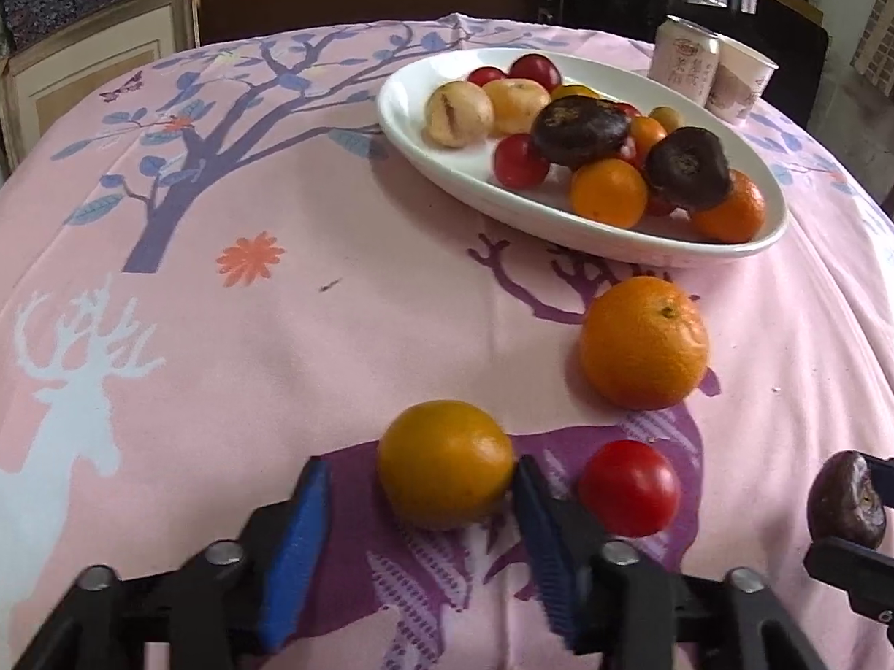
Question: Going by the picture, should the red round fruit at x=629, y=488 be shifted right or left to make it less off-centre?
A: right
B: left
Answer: B

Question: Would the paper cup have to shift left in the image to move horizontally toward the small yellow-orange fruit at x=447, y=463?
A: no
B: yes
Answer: B

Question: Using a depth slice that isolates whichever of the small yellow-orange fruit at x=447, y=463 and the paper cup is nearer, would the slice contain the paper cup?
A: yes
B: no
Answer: B

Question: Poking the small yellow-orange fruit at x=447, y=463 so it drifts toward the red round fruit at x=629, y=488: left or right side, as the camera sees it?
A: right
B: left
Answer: B

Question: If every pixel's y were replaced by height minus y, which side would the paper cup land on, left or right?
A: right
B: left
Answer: A

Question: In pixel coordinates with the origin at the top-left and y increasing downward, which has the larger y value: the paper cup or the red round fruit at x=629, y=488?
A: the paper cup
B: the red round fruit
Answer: B

